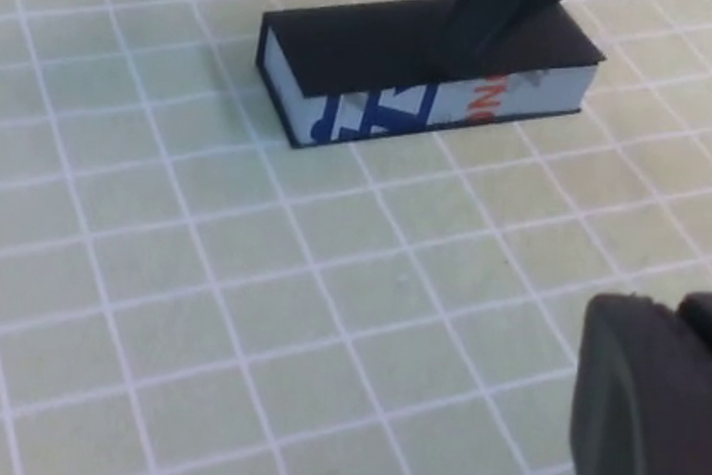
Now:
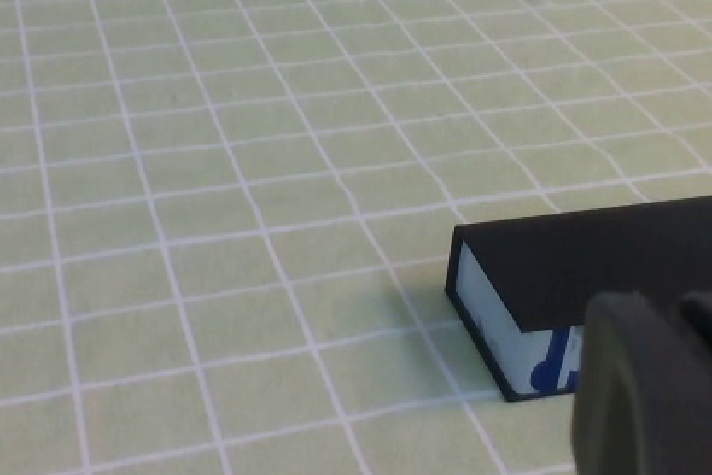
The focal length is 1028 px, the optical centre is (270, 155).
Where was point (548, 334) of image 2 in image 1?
[324, 99]
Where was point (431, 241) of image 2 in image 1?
[246, 21]
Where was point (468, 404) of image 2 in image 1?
[263, 149]
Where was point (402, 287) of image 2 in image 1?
[221, 60]
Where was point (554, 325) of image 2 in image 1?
[328, 92]
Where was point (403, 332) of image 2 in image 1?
[219, 95]
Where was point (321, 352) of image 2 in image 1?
[153, 109]
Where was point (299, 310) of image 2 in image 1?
[136, 74]
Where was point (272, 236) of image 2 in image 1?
[116, 12]
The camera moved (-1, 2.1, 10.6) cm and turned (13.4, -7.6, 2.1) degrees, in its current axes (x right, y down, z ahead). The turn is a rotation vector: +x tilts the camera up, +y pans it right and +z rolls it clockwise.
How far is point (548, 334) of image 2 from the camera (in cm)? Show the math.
Same point in image 1: (324, 99)
Lens distortion: small
Without the rotation = (324, 99) rotated by (-13.4, 7.6, -2.1) degrees = (467, 338)
Shift in x = 467 - 548 = -81 px
Pixels from centre = 467 - 270 = 197 px
Depth = (focal length × move right - pixels from centre × move ahead) / shift = (1028 × (-1) - 197 × 10.6) / (-81) = (-1028 - 2088.2) / (-81) = -3116.2 / (-81) = 38.5 cm
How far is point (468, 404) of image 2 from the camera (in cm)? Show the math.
Same point in image 1: (263, 149)
Lens distortion: small
Without the rotation = (263, 149) rotated by (-13.4, 7.6, -2.1) degrees = (407, 393)
Shift in x = 407 - 468 = -61 px
Pixels from centre = 407 - 270 = 137 px
Depth = (focal length × move right - pixels from centre × move ahead) / shift = (1028 × (-1) - 137 × 10.6) / (-61) = (-1028 - 1452.2) / (-61) = -2480.2 / (-61) = 40.7 cm
